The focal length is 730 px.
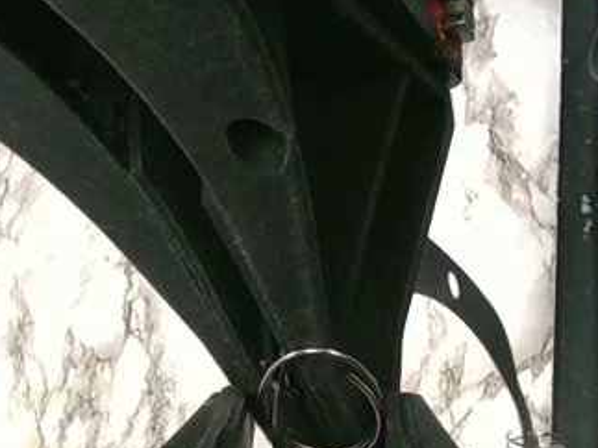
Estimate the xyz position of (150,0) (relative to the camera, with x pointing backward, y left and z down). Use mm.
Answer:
(-85, 16, -24)

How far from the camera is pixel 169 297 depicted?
13.0cm

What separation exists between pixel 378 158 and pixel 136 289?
17.84 inches

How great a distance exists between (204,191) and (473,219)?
1.330 ft

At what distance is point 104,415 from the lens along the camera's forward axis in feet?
1.663

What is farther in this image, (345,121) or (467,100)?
(467,100)

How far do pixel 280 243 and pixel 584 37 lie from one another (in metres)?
0.526

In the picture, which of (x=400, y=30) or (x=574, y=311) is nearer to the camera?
(x=400, y=30)

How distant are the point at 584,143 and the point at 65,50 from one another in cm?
47.4

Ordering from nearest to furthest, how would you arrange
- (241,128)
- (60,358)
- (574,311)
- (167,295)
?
(241,128) < (167,295) < (574,311) < (60,358)

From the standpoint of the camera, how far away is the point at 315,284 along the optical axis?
0.392 ft

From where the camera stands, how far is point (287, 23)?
4.31 inches

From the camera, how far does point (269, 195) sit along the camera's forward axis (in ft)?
0.358

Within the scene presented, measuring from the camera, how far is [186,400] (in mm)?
493

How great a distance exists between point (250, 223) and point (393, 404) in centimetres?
4.6

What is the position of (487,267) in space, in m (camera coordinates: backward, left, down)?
(-0.480, -0.127, 0.029)

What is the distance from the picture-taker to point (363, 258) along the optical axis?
0.452 feet

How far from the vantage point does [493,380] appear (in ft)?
1.428

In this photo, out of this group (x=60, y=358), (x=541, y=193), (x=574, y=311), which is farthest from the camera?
(x=60, y=358)

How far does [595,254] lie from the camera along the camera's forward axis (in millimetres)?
468

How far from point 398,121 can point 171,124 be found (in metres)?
0.052

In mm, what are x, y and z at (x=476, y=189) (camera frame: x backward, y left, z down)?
(-519, -127, -24)

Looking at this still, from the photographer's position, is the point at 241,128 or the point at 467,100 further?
the point at 467,100
